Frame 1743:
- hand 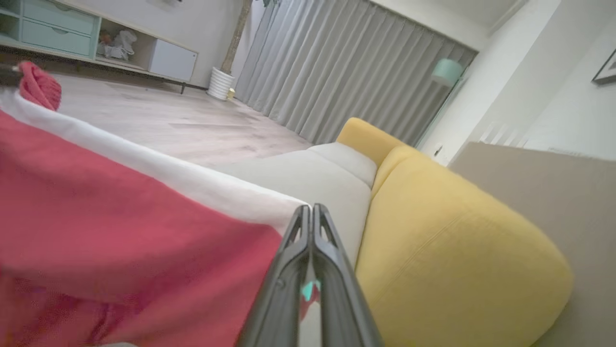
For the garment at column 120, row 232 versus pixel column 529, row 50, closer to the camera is the garment at column 120, row 232.
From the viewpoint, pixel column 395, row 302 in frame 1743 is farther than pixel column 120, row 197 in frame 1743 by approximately 0.372m.
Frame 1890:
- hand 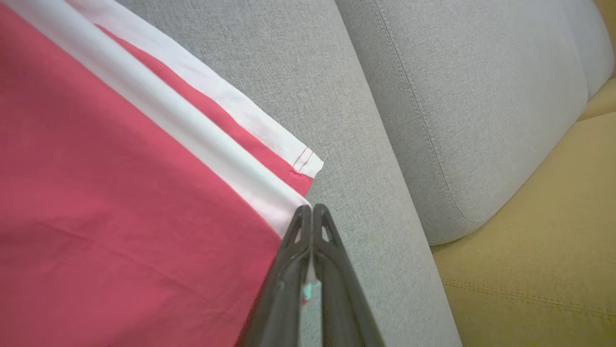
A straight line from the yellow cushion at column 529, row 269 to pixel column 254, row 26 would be 0.431m long.
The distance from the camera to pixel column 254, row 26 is 0.181m.
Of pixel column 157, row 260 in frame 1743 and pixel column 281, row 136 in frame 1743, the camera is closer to pixel column 157, row 260 in frame 1743.
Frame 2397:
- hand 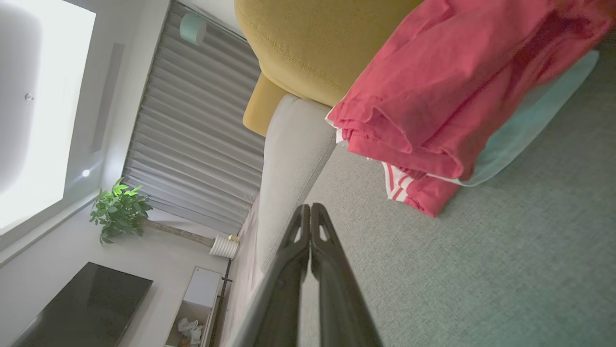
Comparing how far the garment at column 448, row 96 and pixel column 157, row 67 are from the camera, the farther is pixel column 157, row 67.
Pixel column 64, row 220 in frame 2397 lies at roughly 2.883m from the camera.
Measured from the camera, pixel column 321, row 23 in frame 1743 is 3.425m away.
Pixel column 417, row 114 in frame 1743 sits 3.383m from the camera.
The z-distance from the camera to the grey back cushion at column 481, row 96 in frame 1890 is 0.378m.
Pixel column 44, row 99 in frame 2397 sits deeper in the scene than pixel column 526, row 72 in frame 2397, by 2.002m.
